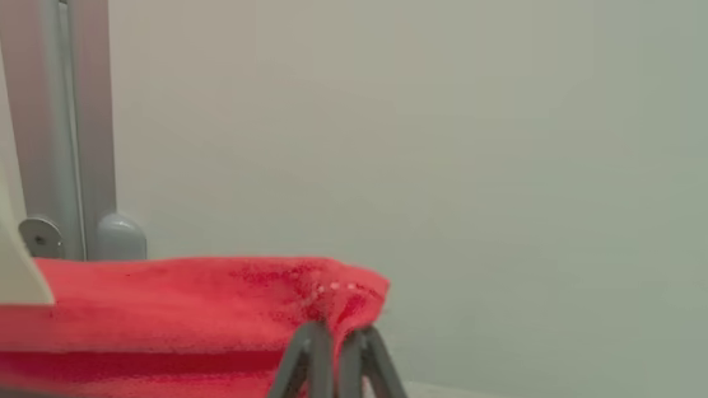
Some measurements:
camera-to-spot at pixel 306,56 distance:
0.433 metres
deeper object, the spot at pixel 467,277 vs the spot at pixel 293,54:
the spot at pixel 467,277
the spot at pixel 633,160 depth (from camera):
0.454 metres
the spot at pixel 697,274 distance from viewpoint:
0.489 metres
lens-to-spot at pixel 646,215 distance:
0.471 metres
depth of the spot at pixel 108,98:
0.449 metres
